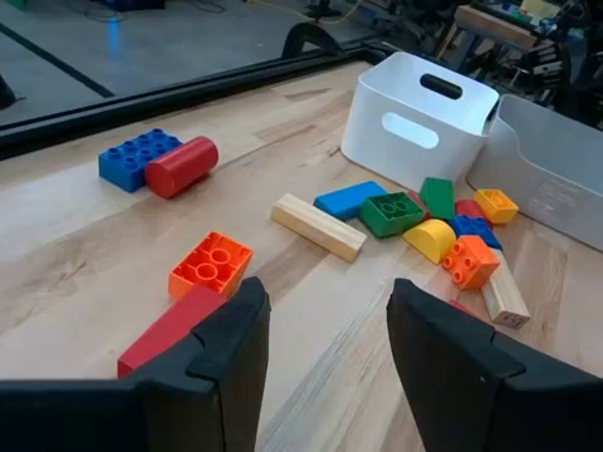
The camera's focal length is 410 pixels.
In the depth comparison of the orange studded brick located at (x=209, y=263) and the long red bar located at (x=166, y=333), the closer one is the long red bar.
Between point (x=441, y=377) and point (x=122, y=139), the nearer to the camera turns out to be point (x=441, y=377).
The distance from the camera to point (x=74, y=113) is 13.6 in.
